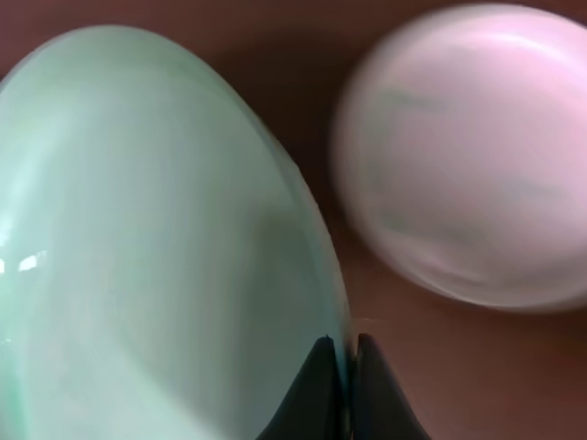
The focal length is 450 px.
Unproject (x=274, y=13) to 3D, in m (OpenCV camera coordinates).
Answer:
(-0.013, -0.150, 0.324)

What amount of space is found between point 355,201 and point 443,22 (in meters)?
0.135

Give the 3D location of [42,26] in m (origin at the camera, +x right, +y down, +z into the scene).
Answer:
(-0.191, -0.148, 0.358)

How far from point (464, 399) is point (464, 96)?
182 mm

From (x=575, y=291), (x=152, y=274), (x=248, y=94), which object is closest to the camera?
(x=152, y=274)

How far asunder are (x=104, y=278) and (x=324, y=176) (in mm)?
164

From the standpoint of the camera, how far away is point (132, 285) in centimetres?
15.0

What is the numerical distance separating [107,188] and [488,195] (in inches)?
8.15

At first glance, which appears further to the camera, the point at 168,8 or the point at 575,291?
the point at 168,8

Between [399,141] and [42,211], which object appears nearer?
[42,211]

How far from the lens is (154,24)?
34.0 centimetres

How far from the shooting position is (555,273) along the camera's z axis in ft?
0.788

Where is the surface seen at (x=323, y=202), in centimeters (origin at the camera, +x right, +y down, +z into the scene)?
(2.0, -1.1, 28.3)

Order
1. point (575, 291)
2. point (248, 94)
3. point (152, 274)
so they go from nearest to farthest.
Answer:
point (152, 274) → point (575, 291) → point (248, 94)

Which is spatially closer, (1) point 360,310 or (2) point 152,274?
(2) point 152,274

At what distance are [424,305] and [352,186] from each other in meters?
0.084

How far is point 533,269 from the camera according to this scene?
24.4 cm

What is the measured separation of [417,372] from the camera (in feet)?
0.817

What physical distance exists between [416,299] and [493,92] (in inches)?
5.53

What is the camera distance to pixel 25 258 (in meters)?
0.161

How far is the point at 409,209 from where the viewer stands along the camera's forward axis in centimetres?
26.6

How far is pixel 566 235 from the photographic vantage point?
244 mm

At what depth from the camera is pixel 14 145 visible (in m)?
0.156
